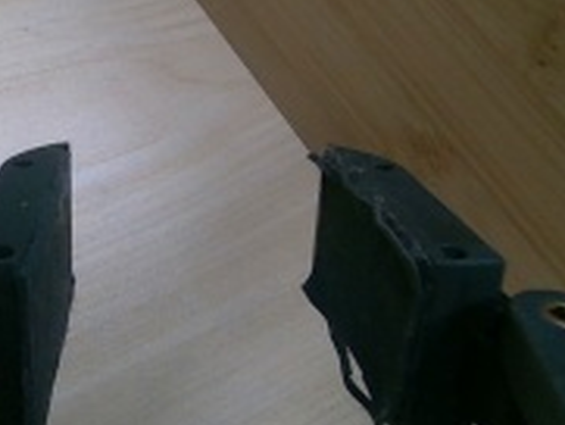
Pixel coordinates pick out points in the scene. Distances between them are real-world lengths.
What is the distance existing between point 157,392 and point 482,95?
8.3 cm

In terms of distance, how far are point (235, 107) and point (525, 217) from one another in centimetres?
7.4

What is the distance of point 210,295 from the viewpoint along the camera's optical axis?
0.490 ft

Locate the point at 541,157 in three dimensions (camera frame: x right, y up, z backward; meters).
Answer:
(0.042, 0.009, -0.124)

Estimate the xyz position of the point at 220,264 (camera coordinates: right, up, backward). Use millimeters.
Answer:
(-14, -11, -153)

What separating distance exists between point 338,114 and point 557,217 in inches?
2.06

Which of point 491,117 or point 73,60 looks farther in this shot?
point 73,60

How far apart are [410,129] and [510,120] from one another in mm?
23

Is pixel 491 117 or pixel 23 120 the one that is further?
pixel 23 120

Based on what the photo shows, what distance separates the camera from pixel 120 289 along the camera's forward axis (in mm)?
143

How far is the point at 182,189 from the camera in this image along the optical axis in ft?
0.521

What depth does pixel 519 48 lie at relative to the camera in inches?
4.62

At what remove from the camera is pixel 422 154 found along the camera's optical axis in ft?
0.475

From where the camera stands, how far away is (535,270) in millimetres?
134

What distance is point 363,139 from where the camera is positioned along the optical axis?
0.157 m

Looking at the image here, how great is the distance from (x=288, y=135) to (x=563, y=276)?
7.1cm

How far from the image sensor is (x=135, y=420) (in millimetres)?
132

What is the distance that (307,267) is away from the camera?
0.525ft

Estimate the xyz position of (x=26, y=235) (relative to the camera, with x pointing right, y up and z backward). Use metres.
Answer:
(-0.029, -0.003, -0.073)

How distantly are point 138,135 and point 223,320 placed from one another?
0.161ft
